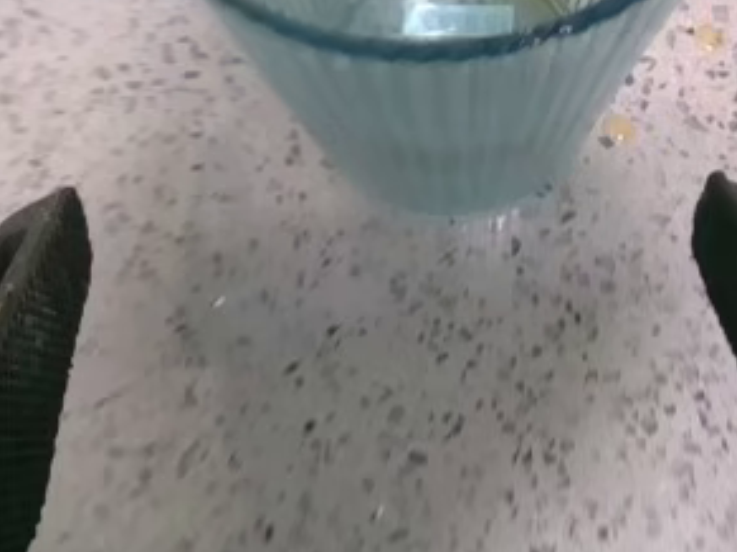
From where this photo was taken, how far away is the cup located at (452, 18)?
(a) 0.097 metres
(b) 0.202 metres
b
So how far away from us is the point at (173, 406) in this picture?
(a) 0.196 metres
(b) 0.114 metres
a
Find the depth of the point at (680, 181).
(a) 0.193 metres
(b) 0.094 metres
a
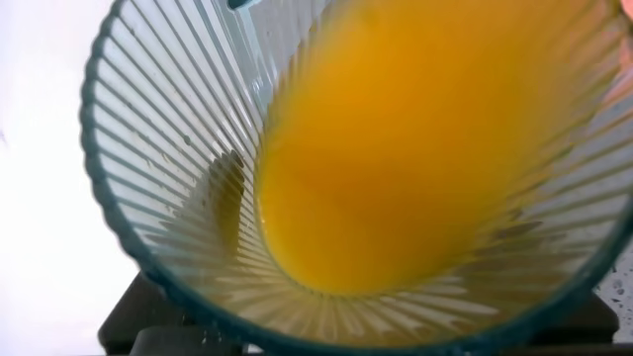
From where this photo was taken, how far away is the point at (72, 28)?
(a) 0.291 metres
(b) 0.177 metres
a
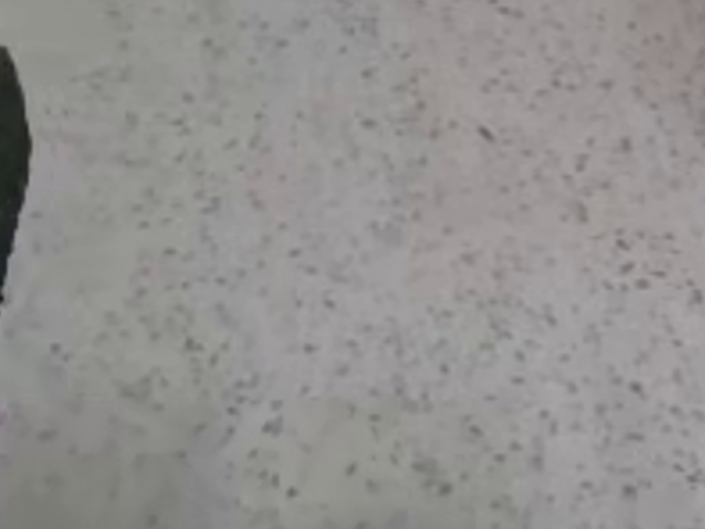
From where this photo was taken, how far away is the point at (30, 41)?
(a) 0.102 metres
(b) 0.403 metres
(c) 0.803 metres
(d) 0.203 metres
b
